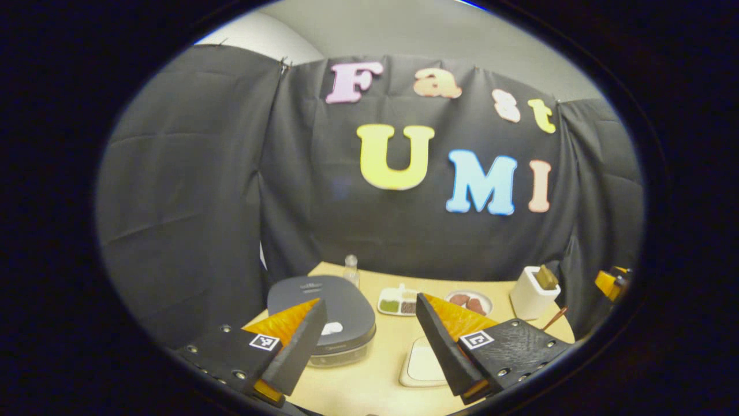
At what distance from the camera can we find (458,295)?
666mm

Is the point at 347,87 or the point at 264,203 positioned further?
the point at 264,203

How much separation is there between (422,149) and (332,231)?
64.2 centimetres

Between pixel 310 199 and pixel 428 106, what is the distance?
2.665 feet

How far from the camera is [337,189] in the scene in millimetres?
889

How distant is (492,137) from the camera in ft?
2.33

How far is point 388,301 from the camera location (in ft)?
2.15

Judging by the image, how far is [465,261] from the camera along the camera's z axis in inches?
34.13

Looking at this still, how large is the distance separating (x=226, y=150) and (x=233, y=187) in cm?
22.1

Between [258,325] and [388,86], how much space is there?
1.07 meters

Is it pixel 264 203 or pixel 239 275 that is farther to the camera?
pixel 264 203

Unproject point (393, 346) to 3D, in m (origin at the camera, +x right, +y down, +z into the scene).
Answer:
(0.072, 0.469, 0.428)

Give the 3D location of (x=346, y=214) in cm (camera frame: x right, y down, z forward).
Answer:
(-11.6, 0.4, 90.1)

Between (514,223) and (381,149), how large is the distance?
842 millimetres

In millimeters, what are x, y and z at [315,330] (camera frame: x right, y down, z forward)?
(-41, 99, 107)

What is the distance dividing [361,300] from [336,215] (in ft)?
1.90

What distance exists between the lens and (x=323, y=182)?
2.937 ft

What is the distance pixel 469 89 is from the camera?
65.7cm

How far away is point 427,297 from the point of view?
13.4 centimetres

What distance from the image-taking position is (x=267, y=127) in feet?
2.81

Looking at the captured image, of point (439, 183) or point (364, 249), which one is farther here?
point (364, 249)
